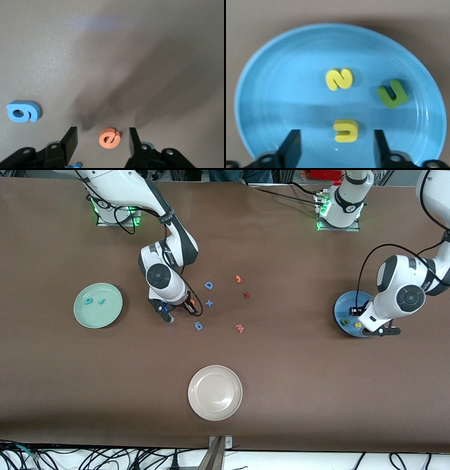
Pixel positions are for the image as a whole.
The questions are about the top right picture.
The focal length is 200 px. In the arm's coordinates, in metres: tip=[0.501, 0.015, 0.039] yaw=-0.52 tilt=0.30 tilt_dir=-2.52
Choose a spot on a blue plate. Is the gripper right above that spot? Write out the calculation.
Blue plate: at (260, 77)
Spot straight below the gripper: (344, 110)
Offset right in the picture: about -0.078 m
Offset up in the picture: about 0.038 m
Picture right, in the arm's axes = (cos(yaw), sin(yaw)) = (cos(-0.52), sin(-0.52)) = (0.868, -0.497)
Picture up, in the arm's axes = (-sin(yaw), cos(yaw)) = (0.497, 0.868)
Move = offset right * picture right + offset up * picture up = -0.078 * (0.868, -0.497) + 0.038 * (0.497, 0.868) = (-0.049, 0.072) m
New position = tip + move = (0.501, 0.015) + (-0.049, 0.072) = (0.452, 0.087) m
Length of the move = sqrt((-0.049)^2 + 0.072^2) = 0.087 m
Lined up (within 0.02 m)? 0.087 >= 0.02, so no
